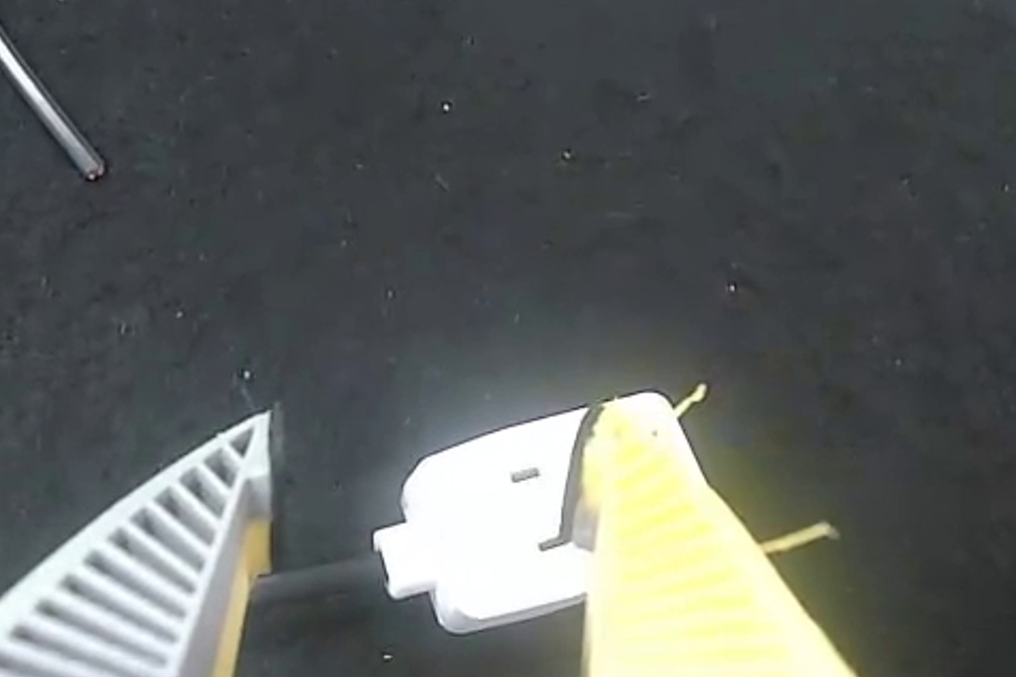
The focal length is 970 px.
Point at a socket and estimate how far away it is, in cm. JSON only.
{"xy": [498, 543], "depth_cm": 15.4}
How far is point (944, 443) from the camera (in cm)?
19.4
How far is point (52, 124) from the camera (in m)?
0.198
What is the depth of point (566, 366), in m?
0.191
